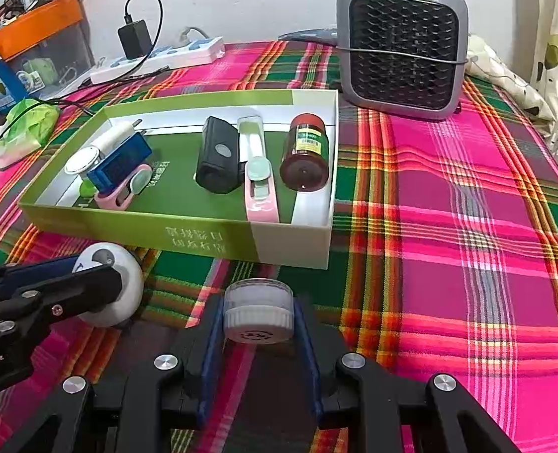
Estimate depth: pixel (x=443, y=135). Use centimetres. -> 24.1 centimetres.
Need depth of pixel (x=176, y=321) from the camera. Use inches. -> 5.9 inches.
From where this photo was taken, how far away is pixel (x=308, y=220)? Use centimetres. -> 18.5 centimetres.
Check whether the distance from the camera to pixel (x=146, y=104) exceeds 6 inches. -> Yes.
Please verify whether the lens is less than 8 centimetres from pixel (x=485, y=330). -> No.
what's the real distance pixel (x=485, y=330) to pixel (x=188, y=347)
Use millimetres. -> 143 millimetres.
